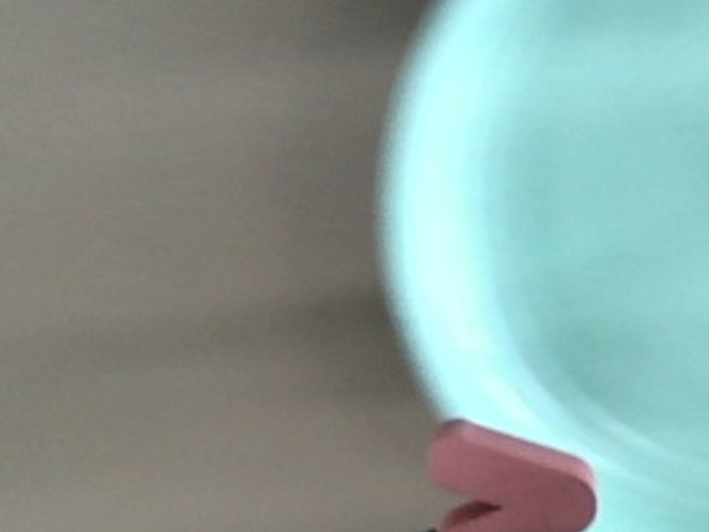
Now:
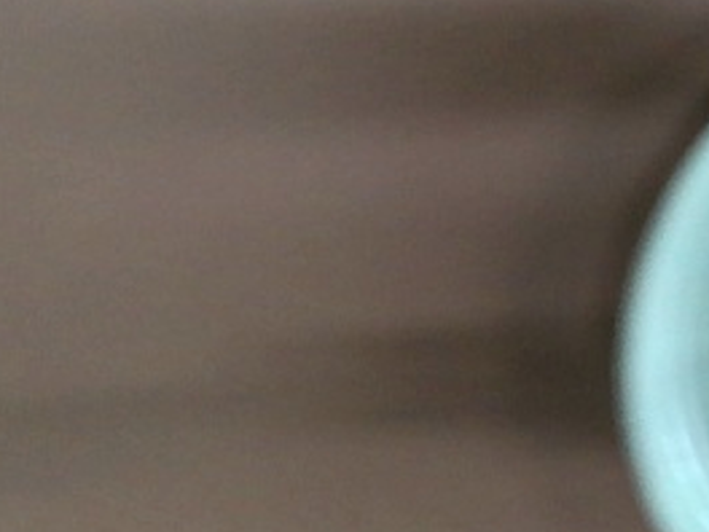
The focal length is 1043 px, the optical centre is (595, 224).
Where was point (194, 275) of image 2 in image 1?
out of view
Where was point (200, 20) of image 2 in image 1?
out of view
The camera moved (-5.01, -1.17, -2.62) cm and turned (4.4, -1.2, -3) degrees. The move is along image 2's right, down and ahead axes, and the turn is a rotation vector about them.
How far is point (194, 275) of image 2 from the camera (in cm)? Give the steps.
In image 1: out of view, so can't triangulate
Depth by eye ≈ 26.9 cm
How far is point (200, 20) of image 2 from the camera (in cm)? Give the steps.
In image 1: out of view, so can't triangulate
Depth by eye ≈ 25.1 cm
